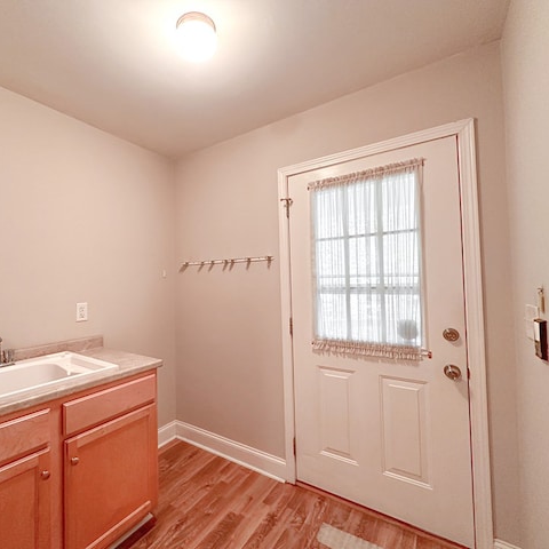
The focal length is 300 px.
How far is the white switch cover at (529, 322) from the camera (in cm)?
114.5
